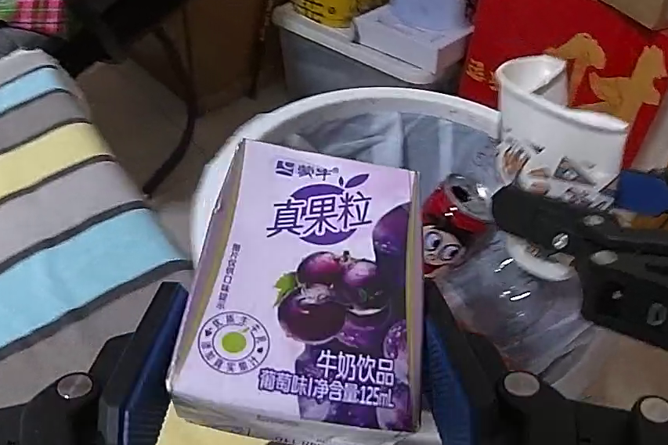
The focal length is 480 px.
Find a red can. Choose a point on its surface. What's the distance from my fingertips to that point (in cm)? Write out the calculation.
Where the fingertips would meet: pixel (299, 292), depth ≈ 13.1 cm
Red can: pixel (455, 210), depth ≈ 30.2 cm
Forward = object depth − fingertip depth = 30.2 − 13.1 = 17.1 cm
Right of the fingertips ≈ 10.1 cm
Down from the fingertips ≈ -0.6 cm
Straight-line distance = √(forward² + right² + down²) = √(17.1² + 10.1² + (-0.6)²) = 19.9 cm
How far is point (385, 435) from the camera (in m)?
0.082
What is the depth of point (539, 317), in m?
0.251
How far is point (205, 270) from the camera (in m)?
0.098
